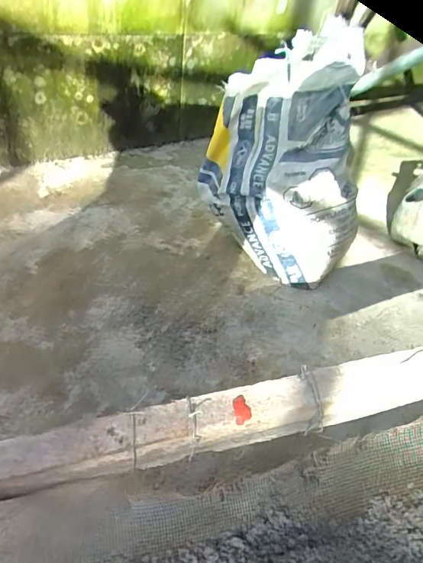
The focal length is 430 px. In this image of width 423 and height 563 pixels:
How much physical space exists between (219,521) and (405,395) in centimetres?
26.8

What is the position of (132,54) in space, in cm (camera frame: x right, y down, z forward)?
(-25.8, -74.0, 138.9)

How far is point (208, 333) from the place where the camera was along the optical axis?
2.811ft

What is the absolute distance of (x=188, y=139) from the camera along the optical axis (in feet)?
5.399

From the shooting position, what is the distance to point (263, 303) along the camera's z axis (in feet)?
3.104

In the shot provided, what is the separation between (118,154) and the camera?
1.494 meters

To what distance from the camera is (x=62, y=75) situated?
1249mm

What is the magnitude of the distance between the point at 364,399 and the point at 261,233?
0.517 m

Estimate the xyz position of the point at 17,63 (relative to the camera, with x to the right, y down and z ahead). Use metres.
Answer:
(-0.526, -0.592, 1.157)

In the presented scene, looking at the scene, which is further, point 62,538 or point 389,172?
point 389,172

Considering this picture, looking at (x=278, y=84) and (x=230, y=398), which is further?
(x=278, y=84)

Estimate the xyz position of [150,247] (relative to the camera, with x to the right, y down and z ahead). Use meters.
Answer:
(-0.155, -0.087, 1.092)

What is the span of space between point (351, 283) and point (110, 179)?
786mm

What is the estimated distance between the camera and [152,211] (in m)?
1.238

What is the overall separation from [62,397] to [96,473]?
268 millimetres

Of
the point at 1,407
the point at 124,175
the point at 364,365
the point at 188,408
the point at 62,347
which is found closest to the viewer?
the point at 188,408

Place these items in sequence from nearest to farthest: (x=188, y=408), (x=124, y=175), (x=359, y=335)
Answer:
(x=188, y=408) → (x=359, y=335) → (x=124, y=175)

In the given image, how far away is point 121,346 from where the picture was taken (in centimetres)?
80.0

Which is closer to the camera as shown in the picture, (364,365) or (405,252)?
(364,365)

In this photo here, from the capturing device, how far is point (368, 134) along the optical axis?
1957 millimetres

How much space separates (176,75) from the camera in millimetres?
1466

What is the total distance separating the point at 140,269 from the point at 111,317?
18.2 cm

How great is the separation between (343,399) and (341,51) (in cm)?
62.8
